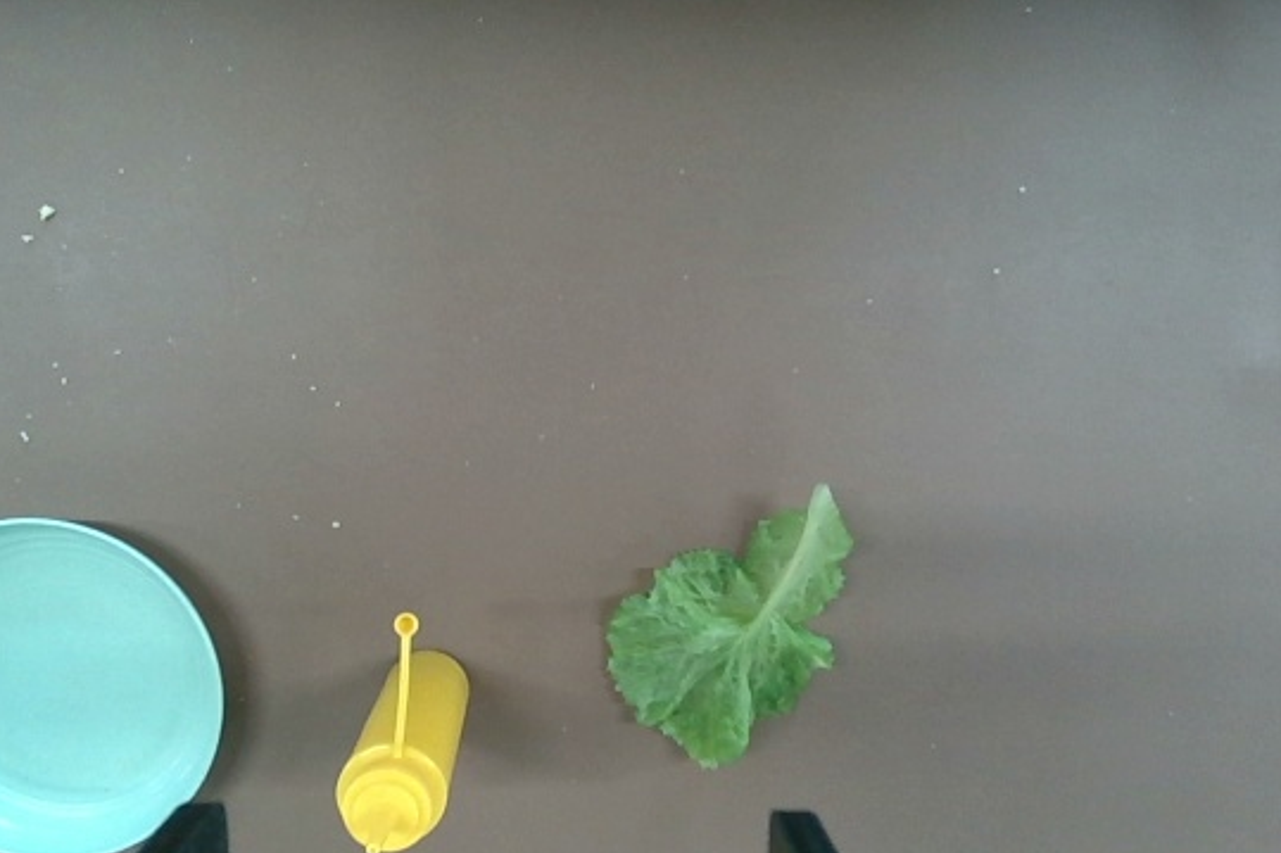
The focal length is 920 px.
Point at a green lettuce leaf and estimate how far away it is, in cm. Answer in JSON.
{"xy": [716, 652], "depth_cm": 52.0}
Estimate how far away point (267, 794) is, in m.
0.542
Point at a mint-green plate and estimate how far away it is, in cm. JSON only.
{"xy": [41, 680], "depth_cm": 52.4}
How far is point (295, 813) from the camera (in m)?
0.544
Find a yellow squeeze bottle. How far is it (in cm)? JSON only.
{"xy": [395, 782], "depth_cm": 38.5}
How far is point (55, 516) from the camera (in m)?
0.516
